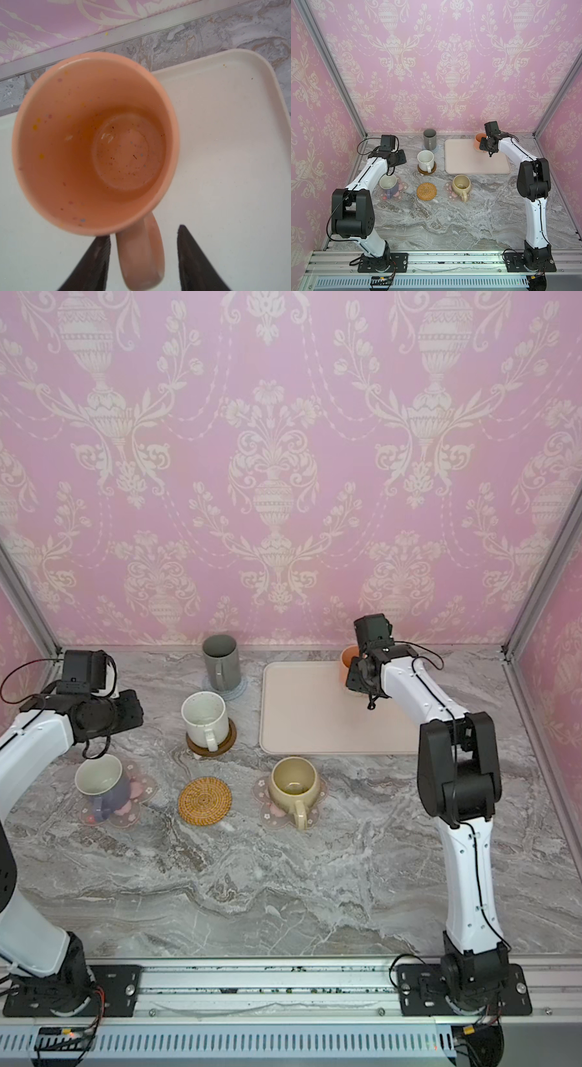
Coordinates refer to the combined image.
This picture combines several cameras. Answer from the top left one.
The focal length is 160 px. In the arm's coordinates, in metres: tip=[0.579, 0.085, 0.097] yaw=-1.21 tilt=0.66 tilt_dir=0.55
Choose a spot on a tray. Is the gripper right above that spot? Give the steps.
Tray: at (236, 150)
Spot straight below the gripper: (150, 208)
Error right in the picture ≈ 0.085 m
Error up in the picture ≈ 0.052 m
Picture right, in the arm's axes = (cos(yaw), sin(yaw)) = (cos(-1.21), sin(-1.21)) = (0.353, -0.936)
Picture up, in the arm's axes = (-sin(yaw), cos(yaw)) = (0.936, 0.353)
Move = error right × picture right + error up × picture up = 0.085 × (0.353, -0.936) + 0.052 × (0.936, 0.353) = (0.079, -0.061) m
Goal = tip + move = (0.579, 0.085) + (0.079, -0.061) = (0.658, 0.024) m
Distance to move = √(0.079² + (-0.061)²) = 0.100 m
Lined up (within 0.02 m)? 0.100 ≥ 0.02, so no
